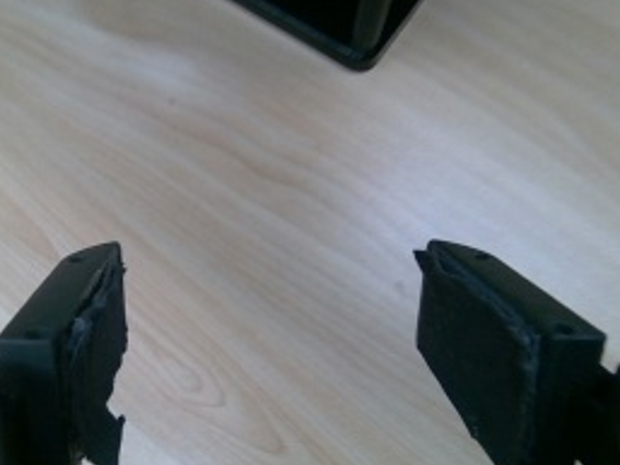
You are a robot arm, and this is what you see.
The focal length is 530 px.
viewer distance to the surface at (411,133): 303 millimeters
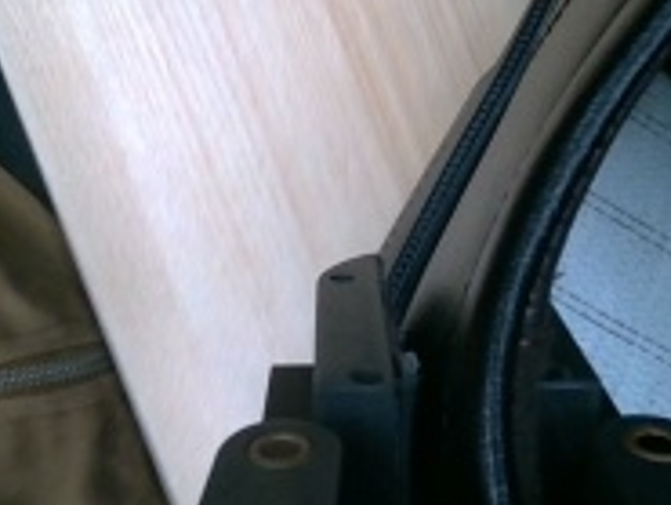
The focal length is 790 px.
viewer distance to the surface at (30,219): 259 millimeters
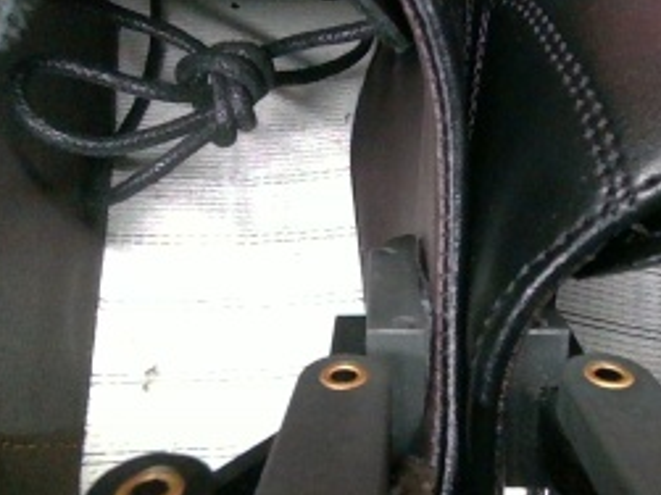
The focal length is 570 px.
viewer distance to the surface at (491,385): 69 millimeters
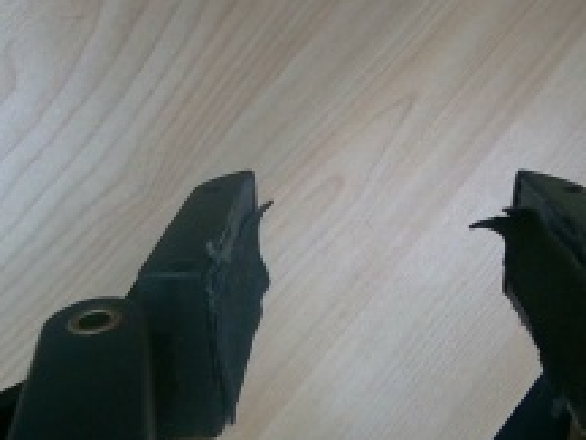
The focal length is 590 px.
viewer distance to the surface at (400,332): 257 millimeters
